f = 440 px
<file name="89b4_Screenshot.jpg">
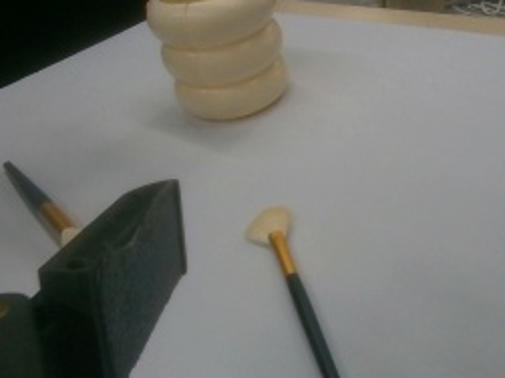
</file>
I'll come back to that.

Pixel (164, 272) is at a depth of 3.7 inches.
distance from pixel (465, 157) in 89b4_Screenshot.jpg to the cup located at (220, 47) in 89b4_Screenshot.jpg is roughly 7.7 inches
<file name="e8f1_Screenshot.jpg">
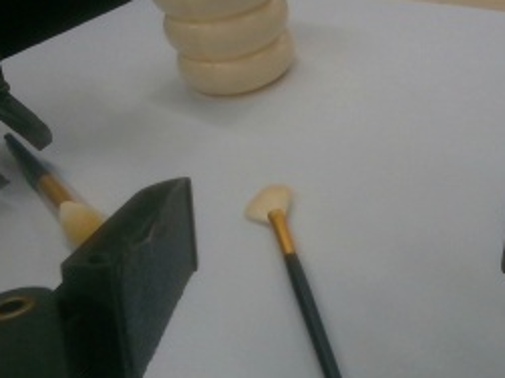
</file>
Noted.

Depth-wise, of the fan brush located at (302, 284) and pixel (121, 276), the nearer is pixel (121, 276).
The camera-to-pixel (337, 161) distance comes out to 10.9 inches.
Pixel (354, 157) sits 10.9 inches from the camera.
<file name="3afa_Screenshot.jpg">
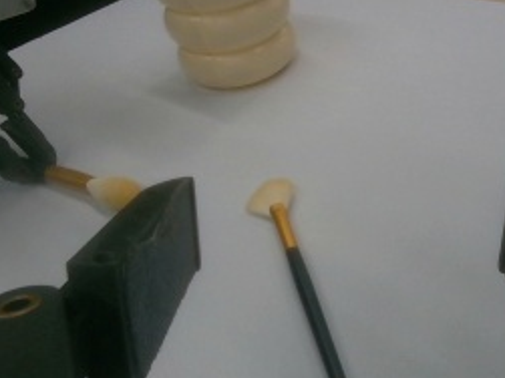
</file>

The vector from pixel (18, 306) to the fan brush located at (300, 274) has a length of 6.0 inches.
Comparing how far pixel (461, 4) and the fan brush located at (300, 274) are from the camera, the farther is pixel (461, 4).
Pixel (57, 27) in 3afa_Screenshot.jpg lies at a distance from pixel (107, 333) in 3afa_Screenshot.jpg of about 23.9 inches.
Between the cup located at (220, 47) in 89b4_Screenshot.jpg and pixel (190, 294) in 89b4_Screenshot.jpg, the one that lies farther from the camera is the cup located at (220, 47) in 89b4_Screenshot.jpg.
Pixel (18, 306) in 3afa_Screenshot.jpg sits 2.7 inches from the camera.
